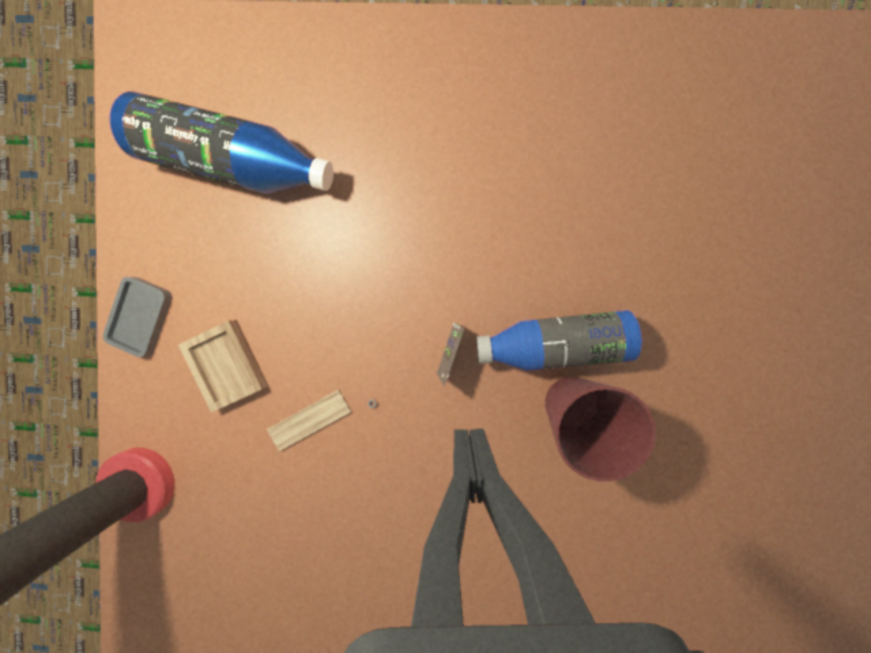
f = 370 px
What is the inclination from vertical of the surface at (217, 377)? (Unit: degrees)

89

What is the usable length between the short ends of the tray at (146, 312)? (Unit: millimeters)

77

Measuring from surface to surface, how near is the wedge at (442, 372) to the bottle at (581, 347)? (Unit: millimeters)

17

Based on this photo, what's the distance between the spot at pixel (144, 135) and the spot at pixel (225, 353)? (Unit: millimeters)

240

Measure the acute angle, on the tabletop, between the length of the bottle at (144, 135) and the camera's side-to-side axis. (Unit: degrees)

15

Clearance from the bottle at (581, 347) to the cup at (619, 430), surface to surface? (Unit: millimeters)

14

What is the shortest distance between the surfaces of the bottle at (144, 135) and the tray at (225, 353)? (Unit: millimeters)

151

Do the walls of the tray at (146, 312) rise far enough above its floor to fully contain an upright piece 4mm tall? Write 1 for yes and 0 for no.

1

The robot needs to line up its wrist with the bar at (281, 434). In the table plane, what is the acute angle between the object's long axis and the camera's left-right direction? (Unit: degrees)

29

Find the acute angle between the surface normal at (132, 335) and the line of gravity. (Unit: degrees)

0

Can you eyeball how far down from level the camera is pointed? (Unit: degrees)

84

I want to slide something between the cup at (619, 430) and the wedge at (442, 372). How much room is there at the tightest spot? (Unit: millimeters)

109

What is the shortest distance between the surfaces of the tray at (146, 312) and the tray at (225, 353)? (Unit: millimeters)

37

